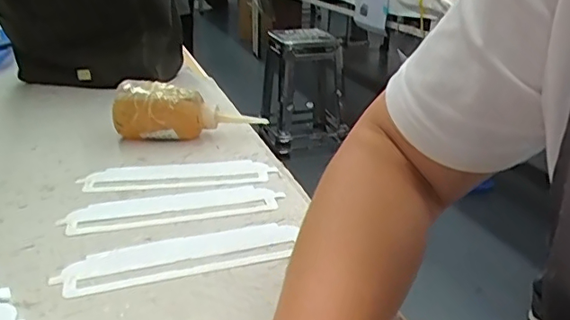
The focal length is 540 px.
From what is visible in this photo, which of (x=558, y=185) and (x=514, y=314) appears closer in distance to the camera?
(x=558, y=185)

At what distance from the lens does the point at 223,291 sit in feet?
1.21

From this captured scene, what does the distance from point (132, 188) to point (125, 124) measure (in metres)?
0.11

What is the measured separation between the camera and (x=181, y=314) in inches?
13.61

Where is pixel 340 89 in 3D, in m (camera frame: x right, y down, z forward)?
(0.208, -0.266, 2.018)

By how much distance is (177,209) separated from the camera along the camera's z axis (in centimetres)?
46.9

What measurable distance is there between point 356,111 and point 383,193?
70.71 inches

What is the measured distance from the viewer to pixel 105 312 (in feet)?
1.14

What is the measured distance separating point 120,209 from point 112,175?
0.246 ft

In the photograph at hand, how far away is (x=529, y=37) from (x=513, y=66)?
0.02 metres

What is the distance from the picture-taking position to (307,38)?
211.6cm

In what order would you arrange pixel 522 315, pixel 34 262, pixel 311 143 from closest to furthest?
pixel 34 262 < pixel 522 315 < pixel 311 143

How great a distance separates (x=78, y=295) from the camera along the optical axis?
0.36 m

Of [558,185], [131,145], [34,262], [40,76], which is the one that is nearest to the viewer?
[558,185]

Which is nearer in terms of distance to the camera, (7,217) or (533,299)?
(7,217)

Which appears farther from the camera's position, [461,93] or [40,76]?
[40,76]

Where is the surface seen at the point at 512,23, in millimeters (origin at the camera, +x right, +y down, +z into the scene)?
(110, -66, 258)

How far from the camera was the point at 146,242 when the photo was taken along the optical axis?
0.42 metres

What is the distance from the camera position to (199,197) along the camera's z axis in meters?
0.49

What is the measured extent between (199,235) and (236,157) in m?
0.15

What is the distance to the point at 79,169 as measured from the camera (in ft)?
1.77

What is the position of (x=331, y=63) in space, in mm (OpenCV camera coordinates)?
(183, -381, 2117)

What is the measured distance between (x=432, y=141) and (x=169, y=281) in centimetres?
20.5
